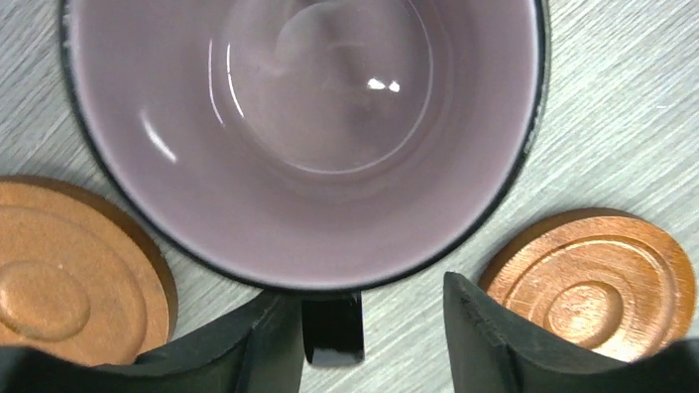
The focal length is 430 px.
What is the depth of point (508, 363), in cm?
7.5
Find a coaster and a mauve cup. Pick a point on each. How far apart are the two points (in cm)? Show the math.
Coaster: pixel (591, 274), depth ≈ 19.9 cm
Mauve cup: pixel (307, 113), depth ≈ 16.6 cm
Gap in the image plane ≈ 14.3 cm
Depth gap = 19.9 − 16.6 = 3.3 cm
Total distance = √(gap in the image plane² + depth gap²) = √(14.3² + 3.3²) = 14.7 cm
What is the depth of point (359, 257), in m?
0.094
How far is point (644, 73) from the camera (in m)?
0.176
